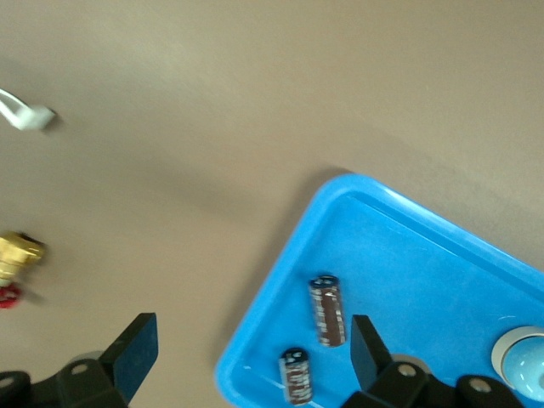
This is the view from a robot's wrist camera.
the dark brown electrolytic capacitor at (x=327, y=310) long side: 6.5 centimeters
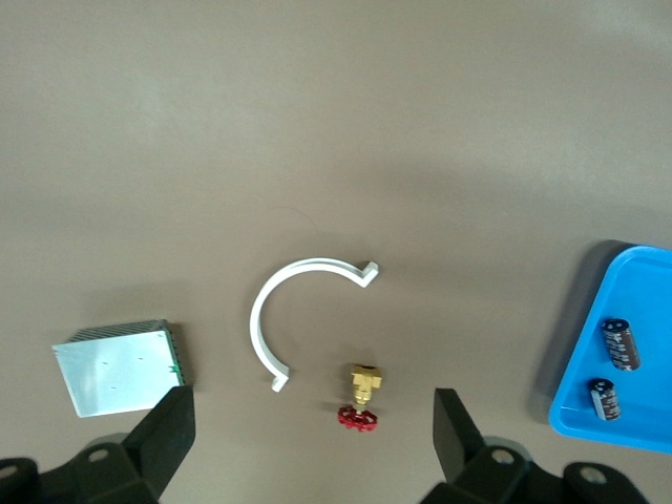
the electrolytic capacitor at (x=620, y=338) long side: 6.5 centimeters
